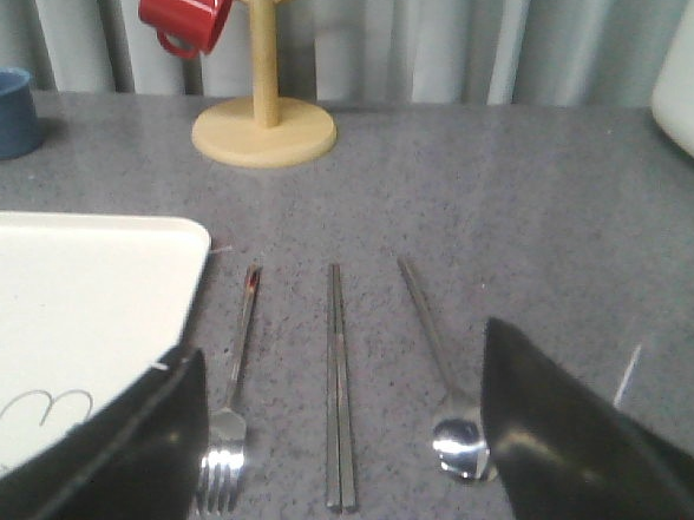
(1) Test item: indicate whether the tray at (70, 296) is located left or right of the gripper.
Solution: Left.
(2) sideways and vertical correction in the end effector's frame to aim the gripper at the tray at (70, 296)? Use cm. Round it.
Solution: 18cm left, then 11cm down.
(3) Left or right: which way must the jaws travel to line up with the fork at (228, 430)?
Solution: Left.
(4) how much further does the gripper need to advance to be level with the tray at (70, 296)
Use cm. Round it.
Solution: 25cm.
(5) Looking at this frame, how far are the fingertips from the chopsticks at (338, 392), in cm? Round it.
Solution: 23cm.
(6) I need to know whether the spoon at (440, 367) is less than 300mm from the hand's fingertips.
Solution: Yes.
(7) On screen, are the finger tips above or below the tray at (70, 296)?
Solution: Below.
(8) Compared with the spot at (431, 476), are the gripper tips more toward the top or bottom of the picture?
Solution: Top.
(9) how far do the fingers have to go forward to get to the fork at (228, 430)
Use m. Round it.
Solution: 0.15m.
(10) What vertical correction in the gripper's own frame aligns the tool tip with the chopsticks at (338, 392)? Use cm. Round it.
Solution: 14cm down.
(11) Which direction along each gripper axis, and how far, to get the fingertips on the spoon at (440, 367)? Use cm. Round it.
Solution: 6cm right, then 14cm down, then 20cm forward.
